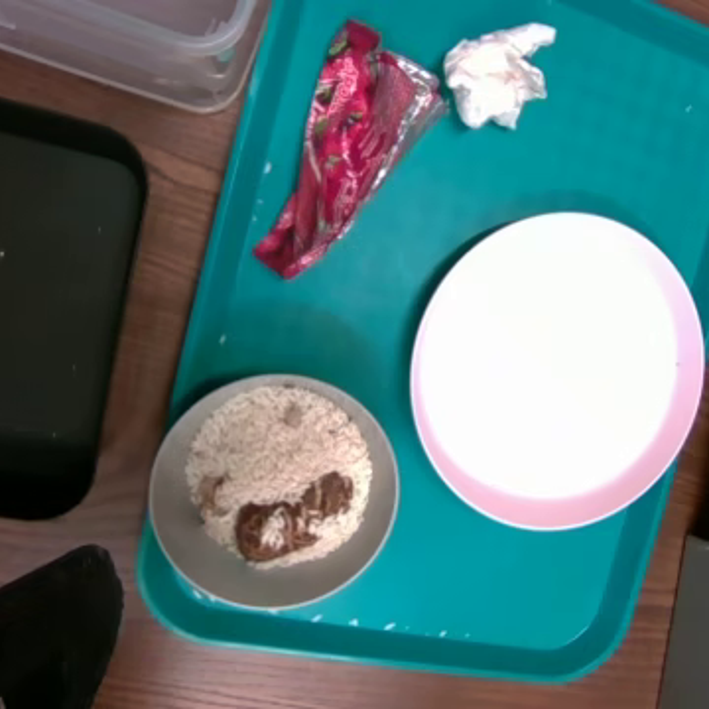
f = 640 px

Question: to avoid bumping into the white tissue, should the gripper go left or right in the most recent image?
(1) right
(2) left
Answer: 2

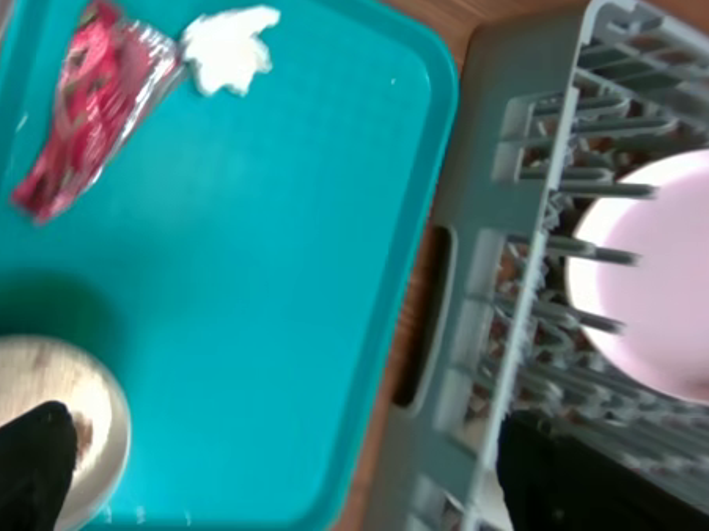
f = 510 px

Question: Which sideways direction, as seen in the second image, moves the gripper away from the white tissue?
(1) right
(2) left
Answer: 1

